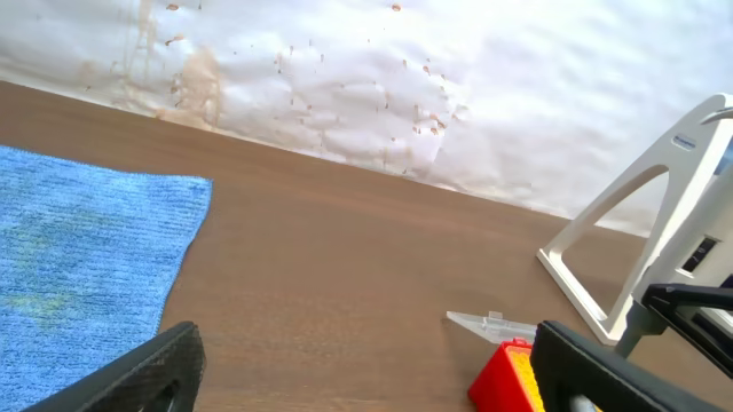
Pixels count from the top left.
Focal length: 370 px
Q: What is the forward (approach-axis) distance from the jaw tips to the blue cloth near (x=100, y=223)? No need to be exact.
A: About 20 centimeters
Q: right of the claw: the blue cloth near (x=100, y=223)? (Y/N)
A: N
